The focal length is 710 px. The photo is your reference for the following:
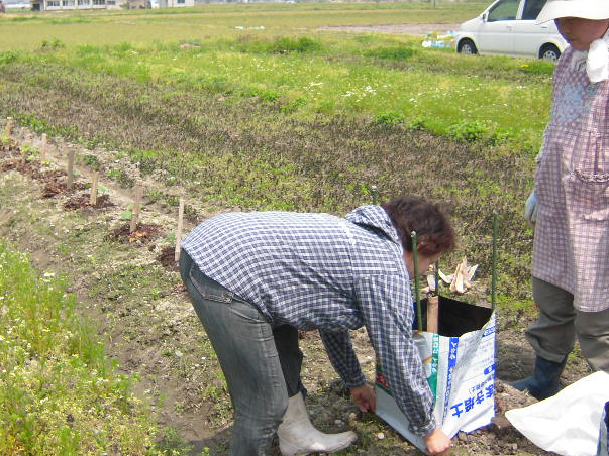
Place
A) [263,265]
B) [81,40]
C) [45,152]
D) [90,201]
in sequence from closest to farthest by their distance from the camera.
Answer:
[263,265] → [90,201] → [45,152] → [81,40]

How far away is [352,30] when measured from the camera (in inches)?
1204

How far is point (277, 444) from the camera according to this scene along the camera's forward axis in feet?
10.5

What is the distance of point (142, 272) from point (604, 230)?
299 centimetres

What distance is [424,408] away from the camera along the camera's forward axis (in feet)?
8.24

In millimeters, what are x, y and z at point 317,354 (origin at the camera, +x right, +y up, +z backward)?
(68, -703, -3970)

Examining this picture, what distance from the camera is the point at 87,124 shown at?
992 centimetres

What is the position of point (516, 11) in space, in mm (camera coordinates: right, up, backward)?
(4525, 4665, -15615)

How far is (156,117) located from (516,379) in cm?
777

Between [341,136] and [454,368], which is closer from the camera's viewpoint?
[454,368]

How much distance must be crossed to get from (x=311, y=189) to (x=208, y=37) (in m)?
20.3

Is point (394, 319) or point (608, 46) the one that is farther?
point (608, 46)

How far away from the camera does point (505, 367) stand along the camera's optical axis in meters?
4.02

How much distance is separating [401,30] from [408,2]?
148 ft

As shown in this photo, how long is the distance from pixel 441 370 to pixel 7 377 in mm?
1944

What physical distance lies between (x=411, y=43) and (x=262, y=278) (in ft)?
65.2

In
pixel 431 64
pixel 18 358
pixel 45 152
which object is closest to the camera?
pixel 18 358

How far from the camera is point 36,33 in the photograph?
1204 inches

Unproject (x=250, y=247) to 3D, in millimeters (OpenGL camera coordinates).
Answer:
(-174, -63, -2272)

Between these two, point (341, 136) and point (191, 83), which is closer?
point (341, 136)

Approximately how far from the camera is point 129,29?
105 ft

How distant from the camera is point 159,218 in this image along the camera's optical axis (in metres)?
5.96

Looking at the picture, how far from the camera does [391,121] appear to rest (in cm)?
963
